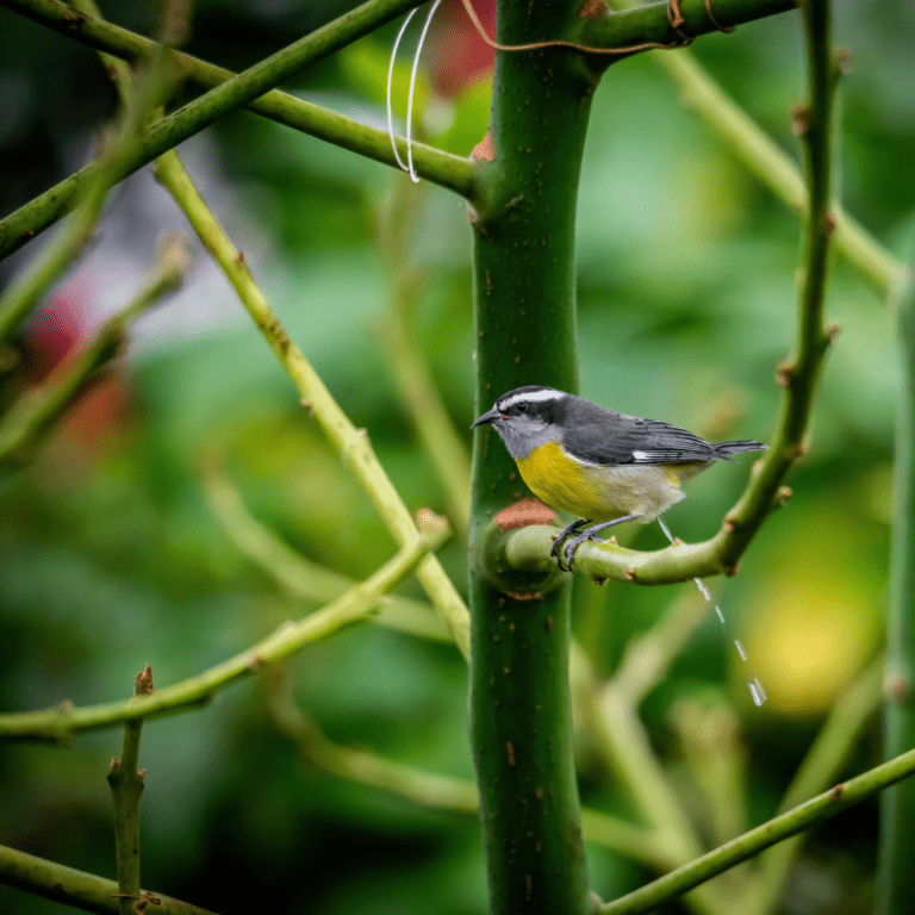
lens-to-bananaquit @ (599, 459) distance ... 58.3cm
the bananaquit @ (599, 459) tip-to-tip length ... 11.8cm
